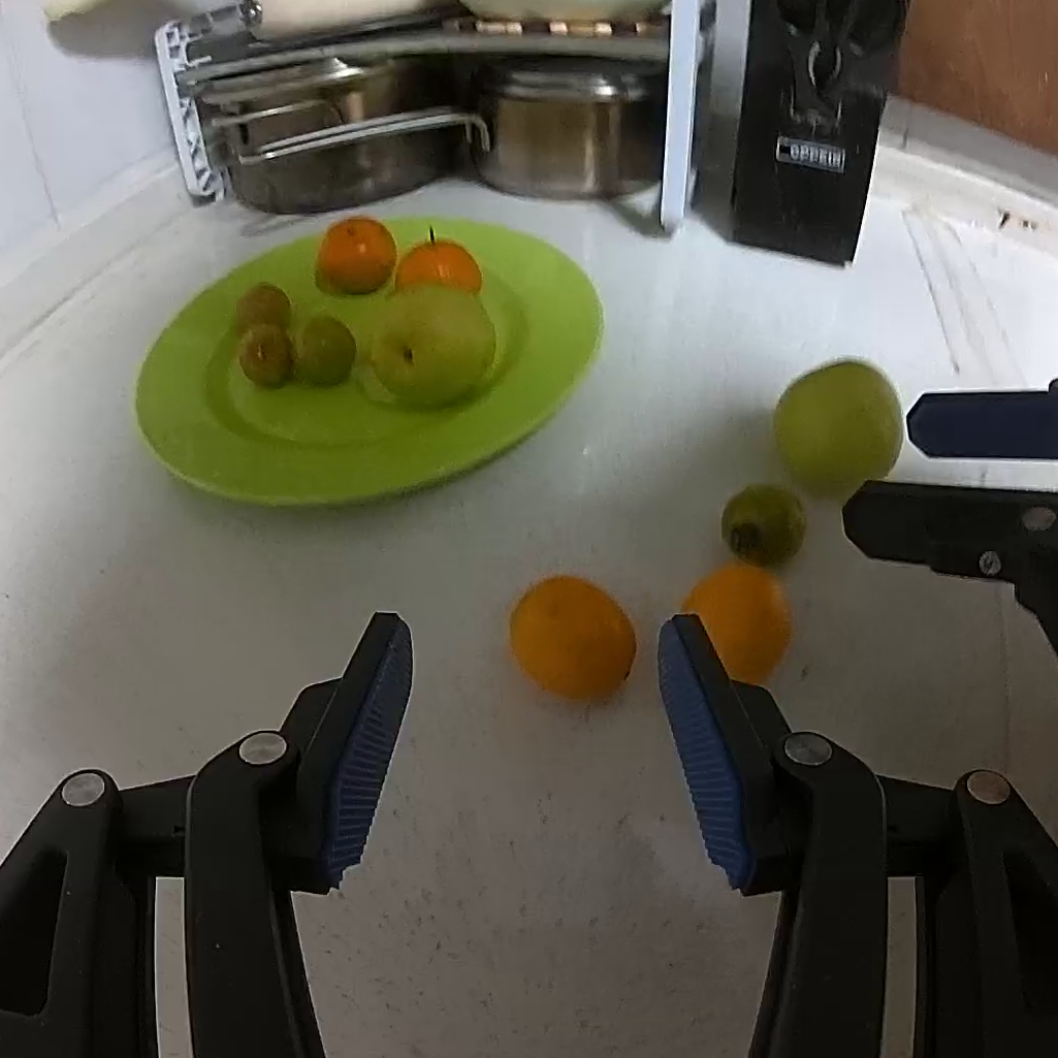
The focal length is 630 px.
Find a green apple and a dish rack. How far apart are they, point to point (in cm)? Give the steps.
Green apple: at (429, 337), depth: about 22.8 cm
Dish rack: at (206, 49), depth: about 38.4 cm
Difference across the image: about 37.0 cm
Depth difference = 38.4 - 22.8 = 15.6 cm
Straight-line distance = sqrt(difference across the image^2 + depth difference^2) = sqrt(37.0^2 + 15.6^2) = 40.2 cm
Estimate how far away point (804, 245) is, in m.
0.35
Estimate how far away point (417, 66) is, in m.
0.38
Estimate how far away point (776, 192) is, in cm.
33.7
